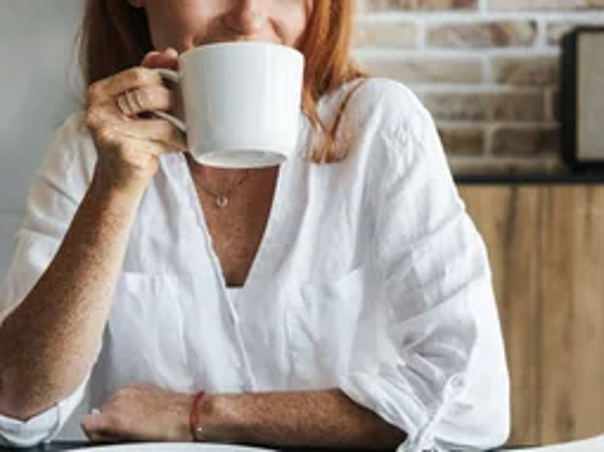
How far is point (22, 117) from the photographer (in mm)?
2835

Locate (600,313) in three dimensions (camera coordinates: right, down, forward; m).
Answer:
(0.53, 0.16, 2.49)

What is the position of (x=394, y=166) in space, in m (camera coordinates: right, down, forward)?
(0.10, -0.07, 1.56)

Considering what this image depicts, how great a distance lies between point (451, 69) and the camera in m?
2.79

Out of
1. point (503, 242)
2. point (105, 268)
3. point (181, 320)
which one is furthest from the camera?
point (503, 242)

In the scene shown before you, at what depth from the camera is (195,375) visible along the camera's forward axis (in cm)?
153

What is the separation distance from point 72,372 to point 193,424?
136mm

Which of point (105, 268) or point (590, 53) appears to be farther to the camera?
point (590, 53)

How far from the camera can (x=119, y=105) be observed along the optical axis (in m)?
1.20

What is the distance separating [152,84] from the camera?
46.4 inches

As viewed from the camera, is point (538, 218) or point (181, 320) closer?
point (181, 320)

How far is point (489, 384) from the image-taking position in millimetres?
1316

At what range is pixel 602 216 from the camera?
2.48m

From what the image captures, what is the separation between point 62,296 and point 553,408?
142 cm

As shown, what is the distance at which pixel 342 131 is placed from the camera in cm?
161

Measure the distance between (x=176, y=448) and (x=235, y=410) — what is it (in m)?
0.16

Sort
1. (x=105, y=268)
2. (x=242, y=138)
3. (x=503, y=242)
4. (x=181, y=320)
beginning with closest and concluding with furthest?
1. (x=242, y=138)
2. (x=105, y=268)
3. (x=181, y=320)
4. (x=503, y=242)

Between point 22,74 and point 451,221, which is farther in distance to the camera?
point 22,74

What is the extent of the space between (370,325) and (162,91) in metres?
0.53

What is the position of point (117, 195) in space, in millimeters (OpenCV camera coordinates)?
(-167, -28, 1249)

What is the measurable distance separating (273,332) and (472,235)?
9.7 inches

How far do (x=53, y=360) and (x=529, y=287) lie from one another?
1.36 meters

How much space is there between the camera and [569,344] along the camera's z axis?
8.21ft
